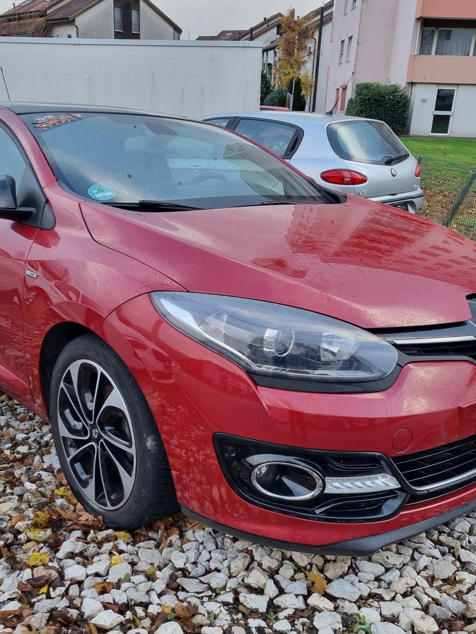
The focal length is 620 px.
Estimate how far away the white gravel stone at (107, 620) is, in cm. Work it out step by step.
Edges: (90, 622), (123, 617)
True size ≈ 11.5 cm
Size in pixels = sqrt((123 - 90)^2 + (622 - 617)^2) = 33 px
Depth = focal length * true size / size in pixels = 620 * 11.5 / 33 = 216.1 cm
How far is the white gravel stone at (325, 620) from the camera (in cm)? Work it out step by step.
Edges: (312, 622), (341, 622)
True size ≈ 9.9 cm
Size in pixels = 341 - 312 = 29 px
Depth = focal length * true size / size in pixels = 620 * 9.9 / 29 = 211.7 cm
